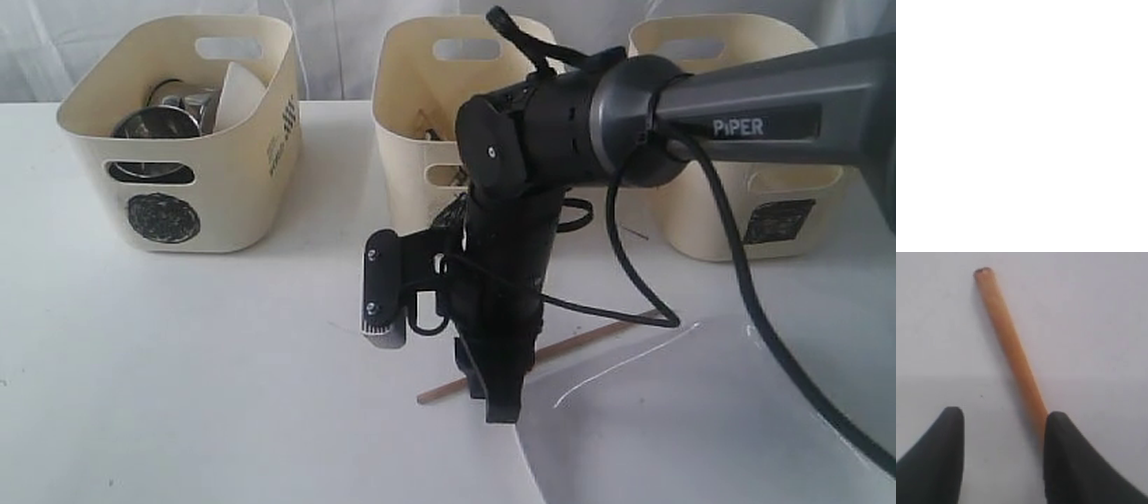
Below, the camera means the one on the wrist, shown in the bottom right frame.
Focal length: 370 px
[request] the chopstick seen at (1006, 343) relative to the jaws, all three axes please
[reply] 1mm to the right, 28mm up, 31mm forward
